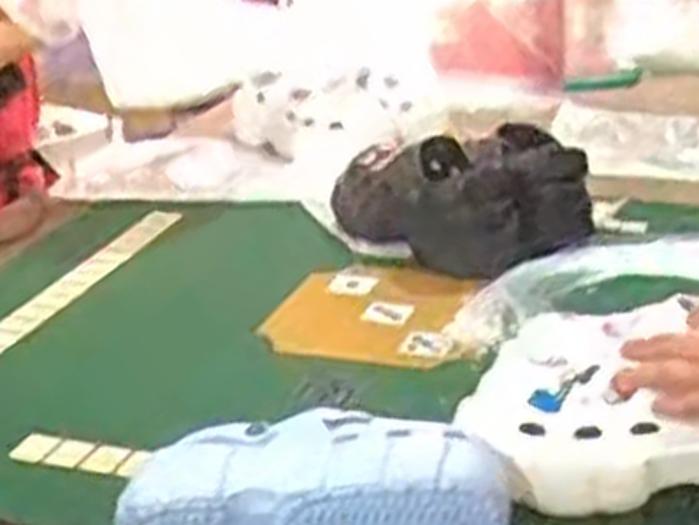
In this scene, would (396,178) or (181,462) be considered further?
(396,178)

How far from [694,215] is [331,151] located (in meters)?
0.478

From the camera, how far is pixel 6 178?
1881 mm

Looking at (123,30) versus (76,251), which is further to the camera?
(123,30)

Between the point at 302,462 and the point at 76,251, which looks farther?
the point at 76,251

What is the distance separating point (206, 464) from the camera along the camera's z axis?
889 millimetres

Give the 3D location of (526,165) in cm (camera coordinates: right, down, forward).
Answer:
(19.7, -10.7, 152.7)

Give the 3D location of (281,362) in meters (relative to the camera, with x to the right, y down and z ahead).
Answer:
(-0.061, 0.091, 1.250)

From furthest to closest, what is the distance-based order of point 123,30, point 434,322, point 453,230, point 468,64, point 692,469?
point 468,64
point 123,30
point 453,230
point 434,322
point 692,469

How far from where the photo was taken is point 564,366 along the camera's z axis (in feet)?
3.415

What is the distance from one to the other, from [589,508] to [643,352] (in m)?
0.119

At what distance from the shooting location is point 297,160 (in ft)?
5.854

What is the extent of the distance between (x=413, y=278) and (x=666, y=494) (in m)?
0.494

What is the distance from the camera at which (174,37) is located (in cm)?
172.4

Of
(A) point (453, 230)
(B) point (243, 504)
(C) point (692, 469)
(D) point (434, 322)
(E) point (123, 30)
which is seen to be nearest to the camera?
(B) point (243, 504)

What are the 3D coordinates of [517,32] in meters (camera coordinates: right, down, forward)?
(0.283, -0.387, 2.325)

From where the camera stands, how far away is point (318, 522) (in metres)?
0.845

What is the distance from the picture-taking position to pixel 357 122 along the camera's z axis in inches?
71.90

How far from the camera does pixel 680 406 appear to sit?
37.21 inches

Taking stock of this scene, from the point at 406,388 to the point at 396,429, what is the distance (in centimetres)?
29.9

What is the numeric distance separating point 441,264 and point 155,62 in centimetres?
47.7

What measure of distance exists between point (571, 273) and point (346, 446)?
0.565 meters

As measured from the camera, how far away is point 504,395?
1033 mm
